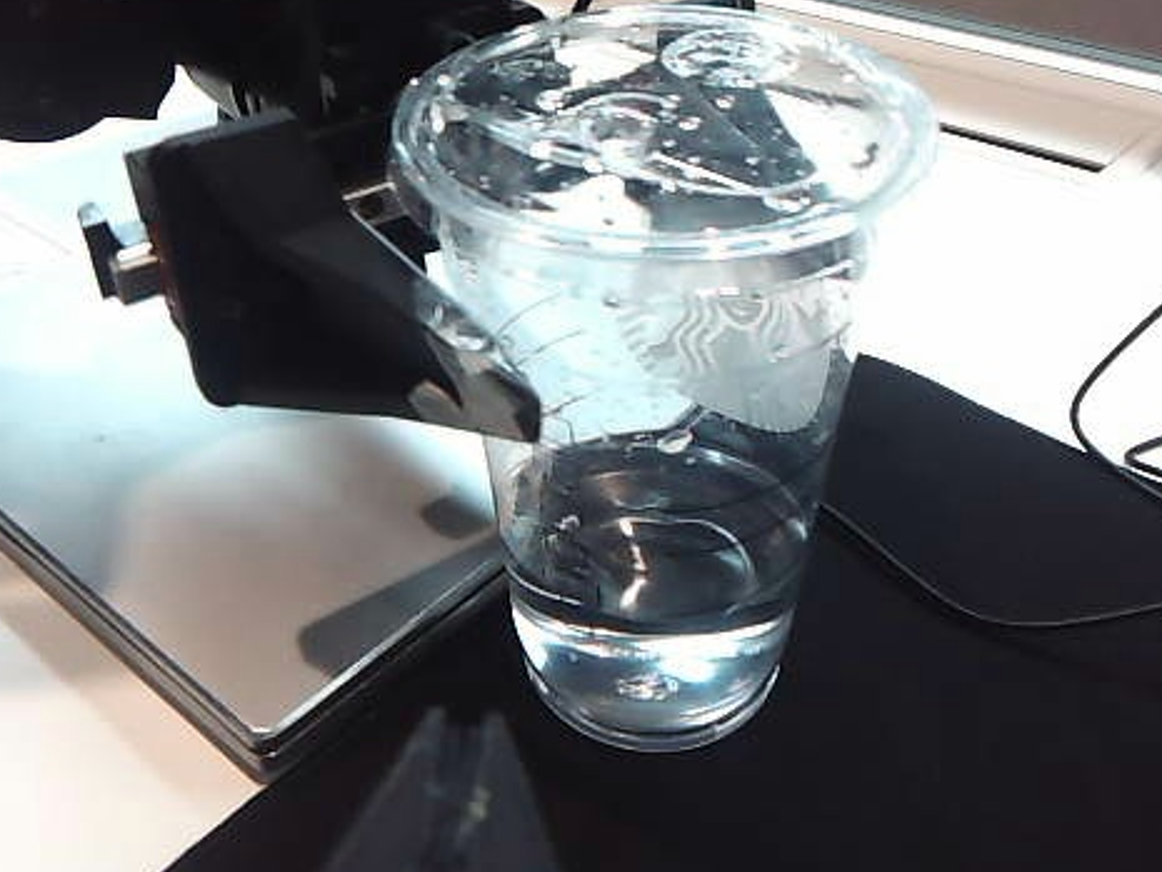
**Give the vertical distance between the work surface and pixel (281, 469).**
~1.8 cm.

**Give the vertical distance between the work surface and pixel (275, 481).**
~1.8 cm.

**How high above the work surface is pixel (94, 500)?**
~1.7 cm.

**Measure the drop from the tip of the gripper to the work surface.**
~14.0 cm.

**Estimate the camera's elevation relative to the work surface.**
~22.1 cm.

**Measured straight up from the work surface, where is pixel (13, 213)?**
~1.9 cm.

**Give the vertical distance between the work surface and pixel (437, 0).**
~14.6 cm.

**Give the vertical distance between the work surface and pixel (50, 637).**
~0.0 cm.

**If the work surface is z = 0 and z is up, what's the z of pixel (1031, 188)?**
~0.0 cm.

